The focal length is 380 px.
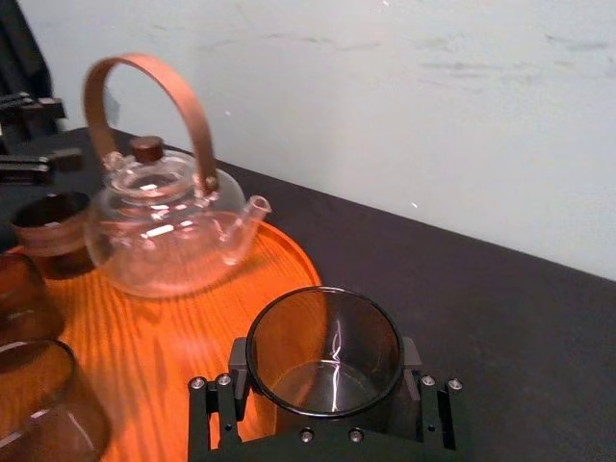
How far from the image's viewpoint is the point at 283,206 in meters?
0.48

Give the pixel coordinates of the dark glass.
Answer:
(325, 349)

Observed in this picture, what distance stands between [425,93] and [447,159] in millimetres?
68

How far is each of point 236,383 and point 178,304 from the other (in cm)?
18.8

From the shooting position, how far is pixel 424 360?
0.27m

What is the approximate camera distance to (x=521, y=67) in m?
0.30

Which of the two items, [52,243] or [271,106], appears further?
[271,106]

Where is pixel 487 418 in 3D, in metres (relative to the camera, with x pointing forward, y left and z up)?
(0.232, -0.110, -0.112)

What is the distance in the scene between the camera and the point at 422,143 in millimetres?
390

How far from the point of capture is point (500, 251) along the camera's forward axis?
375 millimetres

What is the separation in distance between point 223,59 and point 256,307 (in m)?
0.36

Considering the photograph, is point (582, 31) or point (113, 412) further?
point (582, 31)

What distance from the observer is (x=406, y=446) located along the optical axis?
0.402ft

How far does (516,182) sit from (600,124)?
0.254ft

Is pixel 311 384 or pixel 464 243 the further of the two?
pixel 464 243

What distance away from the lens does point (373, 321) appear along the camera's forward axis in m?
0.18

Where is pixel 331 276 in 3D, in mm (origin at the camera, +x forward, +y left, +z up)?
(354, -20, -37)

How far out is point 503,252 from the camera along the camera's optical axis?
1.224 feet
